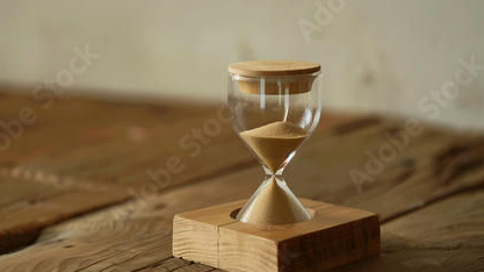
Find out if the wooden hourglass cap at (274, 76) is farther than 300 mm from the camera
Yes

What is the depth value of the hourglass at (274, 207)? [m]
Roughly 0.616 m

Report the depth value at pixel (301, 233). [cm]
Roughly 59.6 cm

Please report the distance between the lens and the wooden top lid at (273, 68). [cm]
Roughly 60.4 cm

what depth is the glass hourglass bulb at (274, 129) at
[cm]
Roughly 60.7 cm

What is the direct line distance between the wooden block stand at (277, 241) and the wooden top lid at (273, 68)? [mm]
Roughly 95 mm

